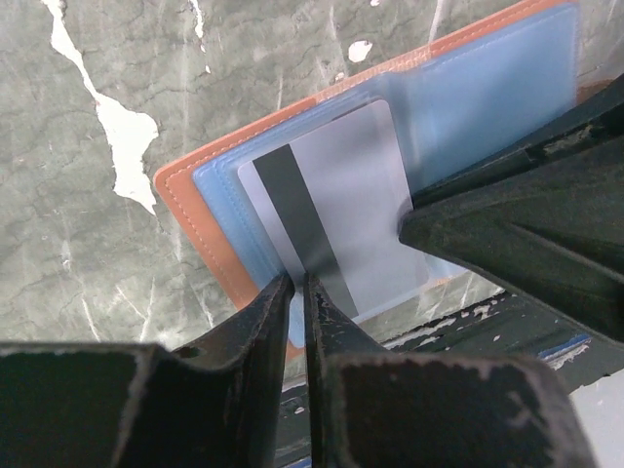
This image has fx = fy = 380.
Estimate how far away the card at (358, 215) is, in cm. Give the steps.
True size: about 5.4 cm
Edges: (279, 254), (409, 191)
Apparent size = sqrt((409 - 279)^2 + (254 - 191)^2) = 144 px
Distance = focal length * true size / apparent size = 380 * 5.4 / 144 = 14.2 cm
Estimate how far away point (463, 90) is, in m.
0.136
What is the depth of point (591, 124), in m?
0.112
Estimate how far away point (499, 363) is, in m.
0.032
